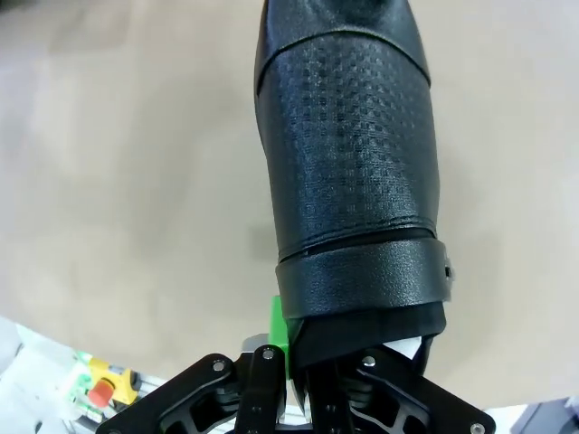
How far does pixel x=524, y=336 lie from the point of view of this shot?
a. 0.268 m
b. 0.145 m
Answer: a. 0.268 m
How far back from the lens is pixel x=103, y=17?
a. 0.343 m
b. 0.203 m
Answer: b. 0.203 m
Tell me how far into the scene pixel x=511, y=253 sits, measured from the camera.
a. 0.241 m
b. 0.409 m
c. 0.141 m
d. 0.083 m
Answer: a. 0.241 m
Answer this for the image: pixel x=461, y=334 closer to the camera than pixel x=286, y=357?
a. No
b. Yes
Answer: a. No
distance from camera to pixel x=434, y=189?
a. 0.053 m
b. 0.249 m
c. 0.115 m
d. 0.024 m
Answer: c. 0.115 m
